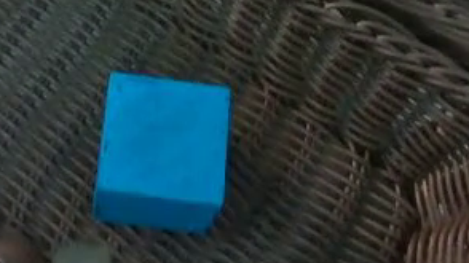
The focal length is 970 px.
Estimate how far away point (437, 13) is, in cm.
40.2
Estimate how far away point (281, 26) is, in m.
0.42
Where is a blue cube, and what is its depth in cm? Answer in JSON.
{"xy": [163, 161], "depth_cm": 37.5}
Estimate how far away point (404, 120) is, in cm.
41.3
